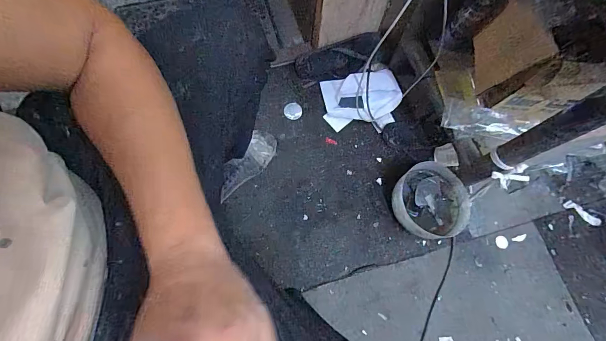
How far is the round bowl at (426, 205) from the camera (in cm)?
75.4
